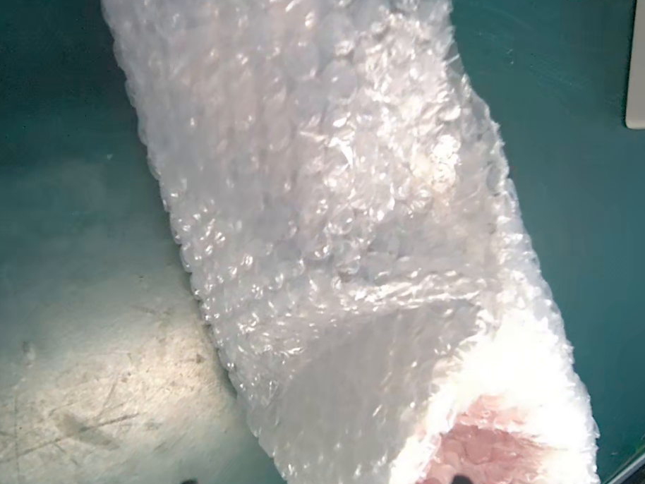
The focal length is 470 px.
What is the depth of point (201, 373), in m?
0.195
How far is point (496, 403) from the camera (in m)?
0.152
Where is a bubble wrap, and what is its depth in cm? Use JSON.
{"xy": [321, 131], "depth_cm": 12.5}
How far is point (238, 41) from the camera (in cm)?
12.3
